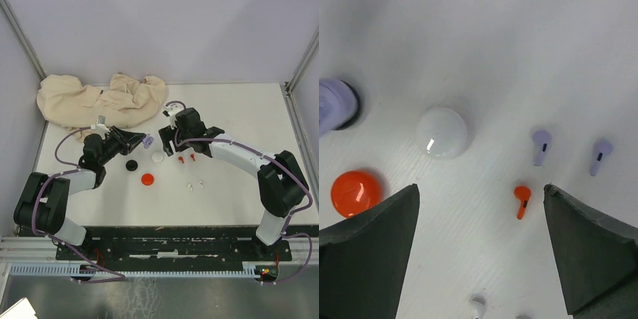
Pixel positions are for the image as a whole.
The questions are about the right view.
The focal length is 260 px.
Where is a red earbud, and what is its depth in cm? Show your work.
Position in the image: (522, 199)
Endpoints: (522, 186), (522, 217)
Apparent size = 217 - 186 = 31 px
Real size ≈ 3.0 cm
Depth = focal length · real size / apparent size = 260 · 3.0 / 31 = 25.2 cm
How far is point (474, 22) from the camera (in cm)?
24.3
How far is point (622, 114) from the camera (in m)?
0.237
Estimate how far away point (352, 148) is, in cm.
26.3
